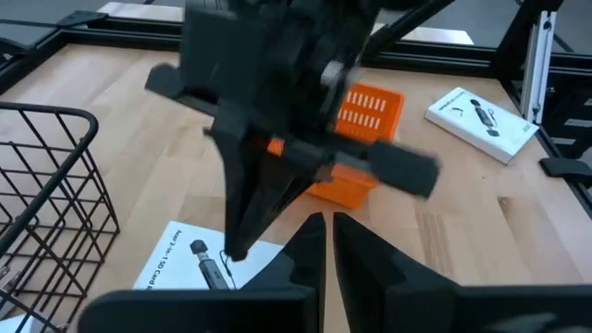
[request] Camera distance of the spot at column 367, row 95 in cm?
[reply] It's roughly 35.6 centimeters from the lens.
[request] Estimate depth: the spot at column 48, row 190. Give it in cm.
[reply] 15.5 centimeters from the camera.
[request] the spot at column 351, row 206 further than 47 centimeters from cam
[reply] No.
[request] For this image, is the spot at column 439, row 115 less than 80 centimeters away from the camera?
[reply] Yes.
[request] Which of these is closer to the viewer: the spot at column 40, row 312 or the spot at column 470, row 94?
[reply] The closer one is the spot at column 40, row 312.
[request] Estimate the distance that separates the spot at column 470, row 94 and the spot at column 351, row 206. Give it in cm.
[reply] Around 26.9 centimeters, point to point.
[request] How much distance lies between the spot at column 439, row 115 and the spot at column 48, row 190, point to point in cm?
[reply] It's about 40.1 centimeters.
